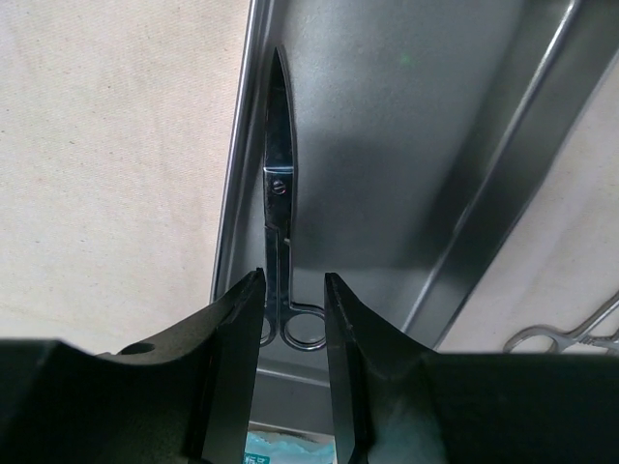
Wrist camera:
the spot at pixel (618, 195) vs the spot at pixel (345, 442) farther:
The spot at pixel (618, 195)
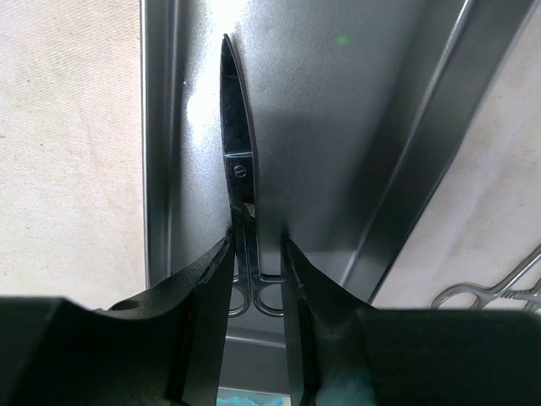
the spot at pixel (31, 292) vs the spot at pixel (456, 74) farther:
The spot at pixel (31, 292)
